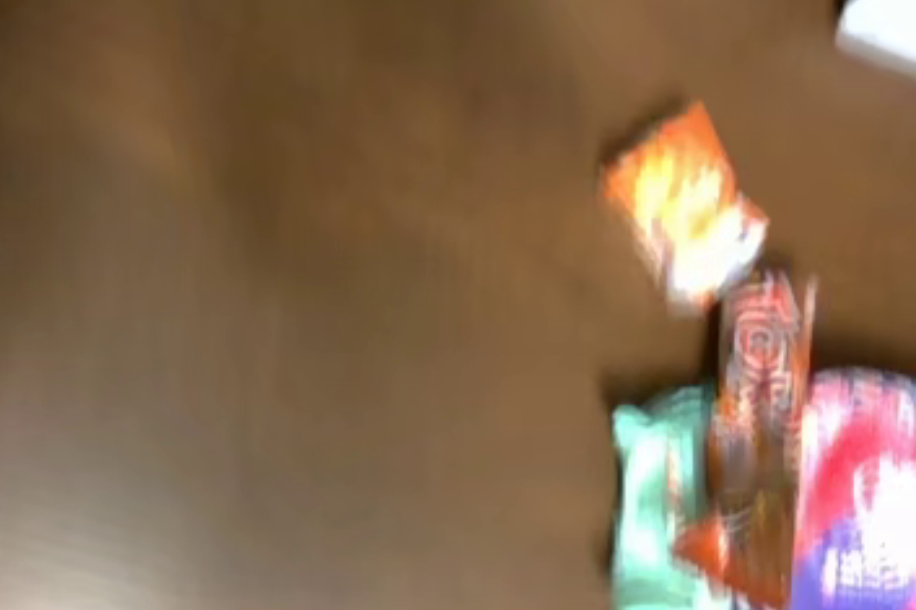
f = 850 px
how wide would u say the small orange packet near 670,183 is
5.1 cm

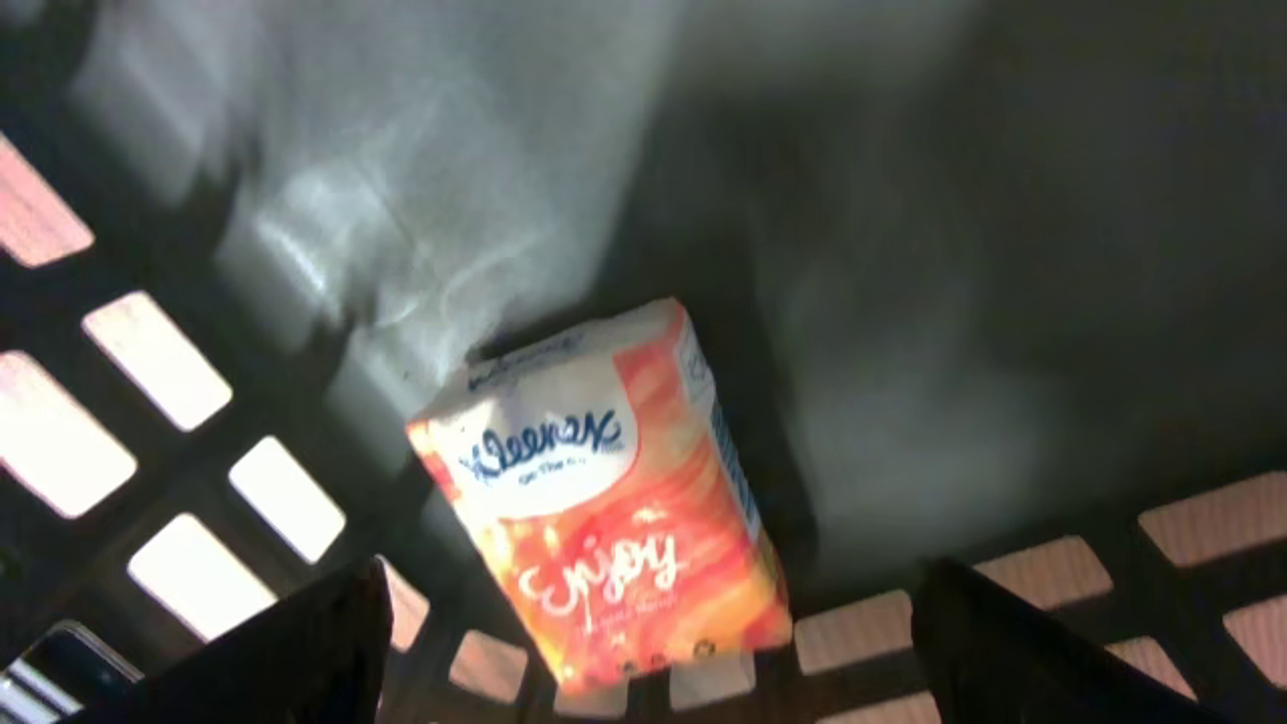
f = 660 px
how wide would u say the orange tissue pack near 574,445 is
5.0 cm

